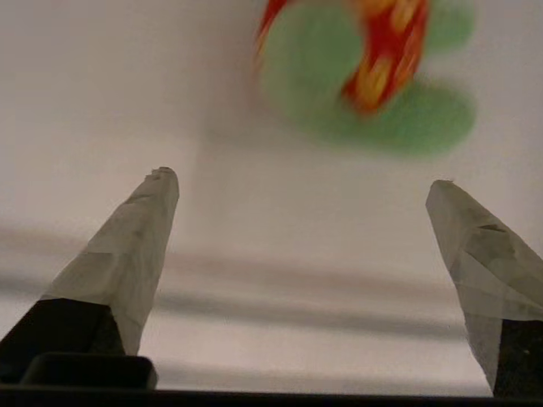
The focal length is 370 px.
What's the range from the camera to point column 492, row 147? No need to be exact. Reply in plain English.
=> About 250 millimetres from the camera.
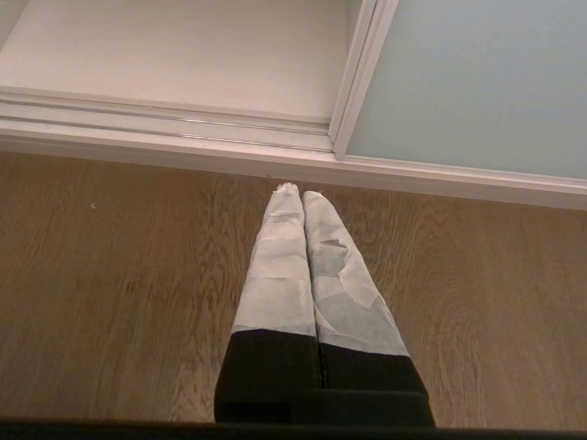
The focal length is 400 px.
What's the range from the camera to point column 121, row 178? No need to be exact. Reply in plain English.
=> About 816 millimetres from the camera.
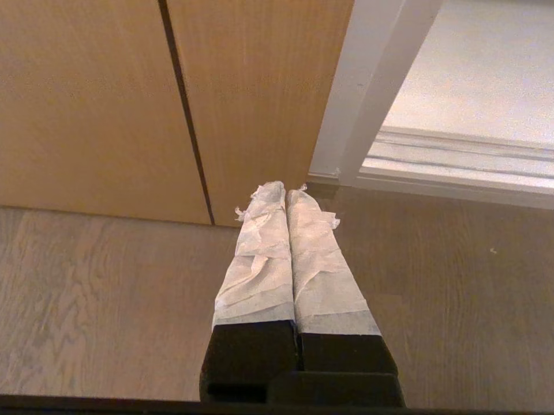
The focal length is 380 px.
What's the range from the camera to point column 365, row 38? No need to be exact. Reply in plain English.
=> About 474 millimetres from the camera.
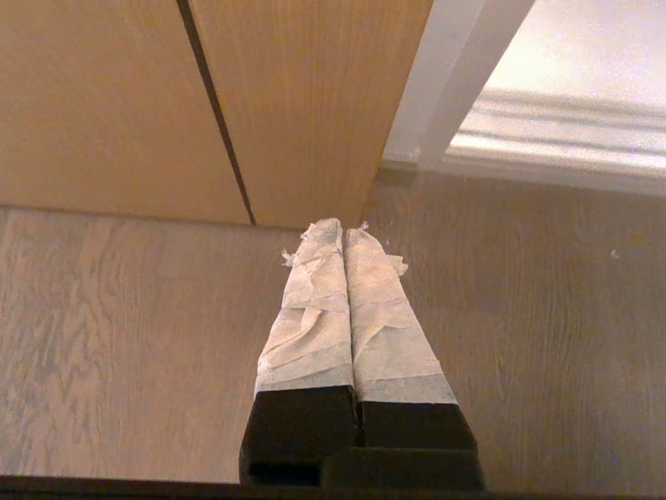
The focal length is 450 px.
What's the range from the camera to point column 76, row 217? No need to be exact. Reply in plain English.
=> About 706 millimetres from the camera.
